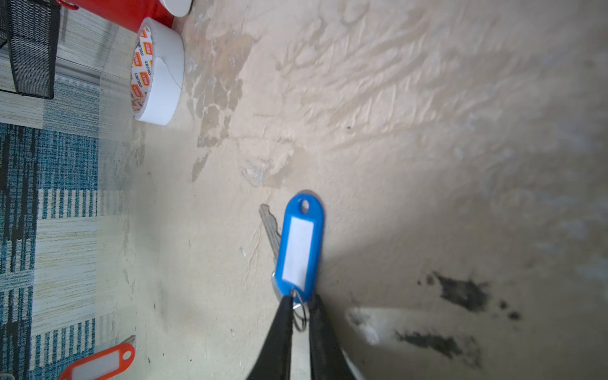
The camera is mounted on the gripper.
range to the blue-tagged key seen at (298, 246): 10cm
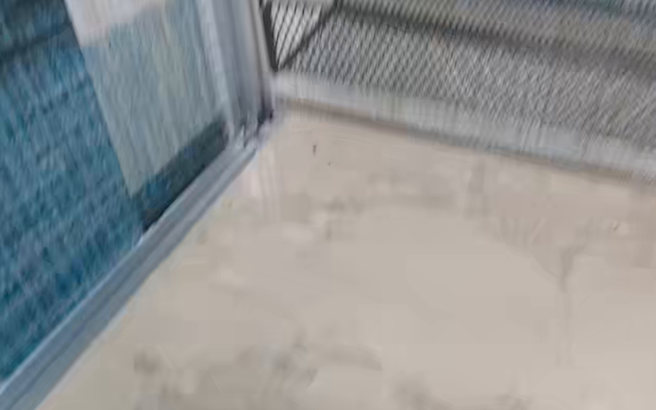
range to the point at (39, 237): 35cm
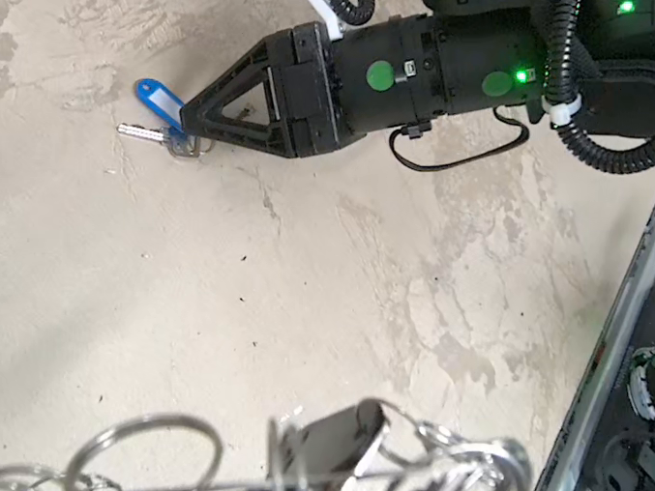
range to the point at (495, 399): 46cm
